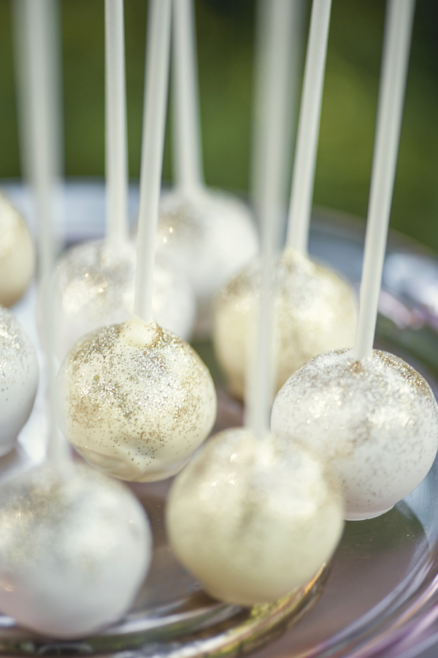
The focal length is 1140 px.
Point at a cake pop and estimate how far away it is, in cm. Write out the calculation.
Position in the image: (253, 484)
Edge pixels: (249, 602), (284, 3)
Apparent size = sqrt((284 - 249)^2 + (602 - 3)^2) = 600 px
True size: about 13.0 cm
Depth = focal length * true size / apparent size = 1140 * 13.0 / 600 = 24.7 cm
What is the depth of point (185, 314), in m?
0.342
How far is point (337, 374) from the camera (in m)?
0.275
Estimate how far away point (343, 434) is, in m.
0.269
